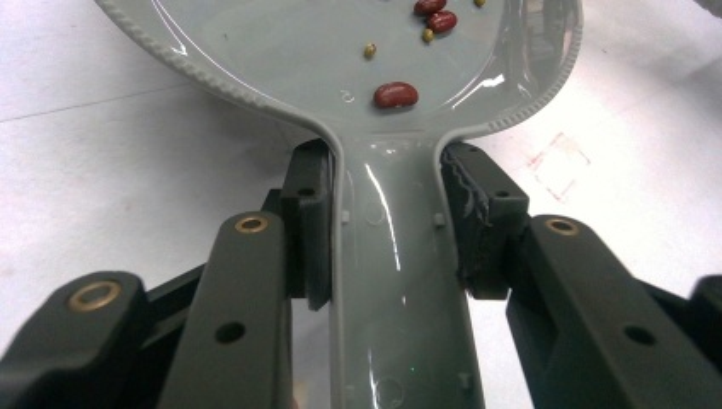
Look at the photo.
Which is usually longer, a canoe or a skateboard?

A canoe is usually longer than a skateboard.

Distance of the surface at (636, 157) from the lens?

~22.7cm

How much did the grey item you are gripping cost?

I can't tell its price from a photo.

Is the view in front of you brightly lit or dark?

Brightly lit

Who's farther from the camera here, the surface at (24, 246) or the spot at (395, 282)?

The surface at (24, 246)

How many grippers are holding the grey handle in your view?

One

